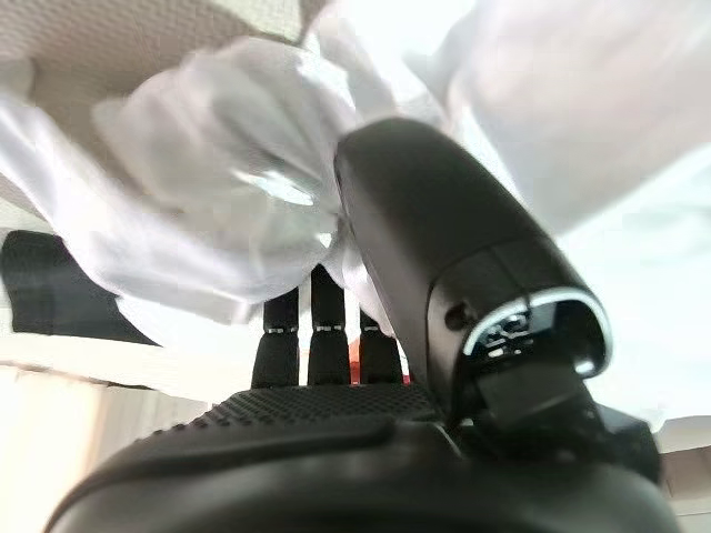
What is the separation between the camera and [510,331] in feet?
0.164

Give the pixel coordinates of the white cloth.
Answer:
[223, 167]
